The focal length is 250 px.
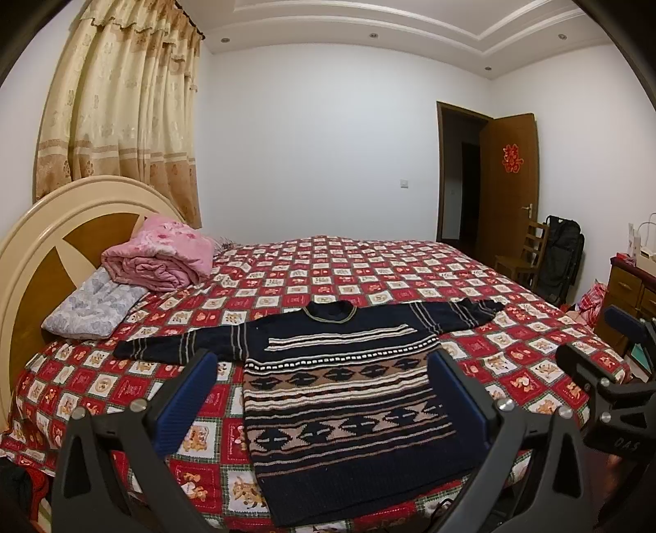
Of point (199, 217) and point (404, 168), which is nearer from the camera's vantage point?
point (199, 217)

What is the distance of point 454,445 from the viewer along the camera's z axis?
0.967ft

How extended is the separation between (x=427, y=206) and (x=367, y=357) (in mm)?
2418

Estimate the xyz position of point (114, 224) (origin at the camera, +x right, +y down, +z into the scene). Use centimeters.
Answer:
(-97.9, -26.2, 86.8)

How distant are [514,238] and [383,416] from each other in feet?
8.902

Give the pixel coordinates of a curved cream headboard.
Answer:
(49, 229)

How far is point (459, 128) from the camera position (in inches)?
98.58

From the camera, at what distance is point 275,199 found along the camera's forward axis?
231.8 cm

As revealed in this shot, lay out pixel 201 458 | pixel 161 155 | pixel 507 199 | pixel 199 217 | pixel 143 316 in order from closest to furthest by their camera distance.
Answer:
pixel 201 458 < pixel 143 316 < pixel 161 155 < pixel 199 217 < pixel 507 199

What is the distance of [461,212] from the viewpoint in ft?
12.905

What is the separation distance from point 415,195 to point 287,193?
1338 mm

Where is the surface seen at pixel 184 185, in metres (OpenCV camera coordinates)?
(-1.016, -0.700, 1.581)

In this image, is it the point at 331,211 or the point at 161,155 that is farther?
the point at 331,211

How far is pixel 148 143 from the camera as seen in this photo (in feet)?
3.515

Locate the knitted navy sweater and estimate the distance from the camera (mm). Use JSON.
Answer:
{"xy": [345, 394], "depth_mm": 428}

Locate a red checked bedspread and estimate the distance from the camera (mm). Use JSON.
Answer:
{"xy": [369, 270], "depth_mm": 1117}

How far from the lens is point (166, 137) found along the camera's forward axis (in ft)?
4.117

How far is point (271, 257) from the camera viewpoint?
133.6cm

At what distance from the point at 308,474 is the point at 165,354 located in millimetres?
440

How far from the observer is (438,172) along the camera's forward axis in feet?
7.718

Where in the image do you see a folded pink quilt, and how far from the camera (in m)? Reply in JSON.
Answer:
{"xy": [160, 258], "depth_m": 0.874}
